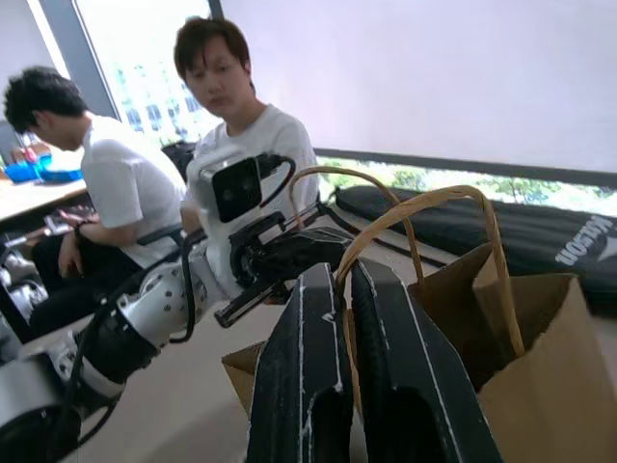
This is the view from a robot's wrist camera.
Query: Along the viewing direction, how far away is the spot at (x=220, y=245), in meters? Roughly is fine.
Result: Roughly 0.28 m.
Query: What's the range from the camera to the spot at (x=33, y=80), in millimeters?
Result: The depth is 1065 mm.
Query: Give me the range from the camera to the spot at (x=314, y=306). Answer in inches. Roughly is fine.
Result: I'd say 3 in.
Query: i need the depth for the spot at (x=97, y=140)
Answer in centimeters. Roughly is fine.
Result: Maybe 104 cm.
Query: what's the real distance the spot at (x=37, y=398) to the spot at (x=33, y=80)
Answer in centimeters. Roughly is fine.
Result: They're about 112 cm apart.
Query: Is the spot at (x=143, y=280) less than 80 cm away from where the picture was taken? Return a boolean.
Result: true
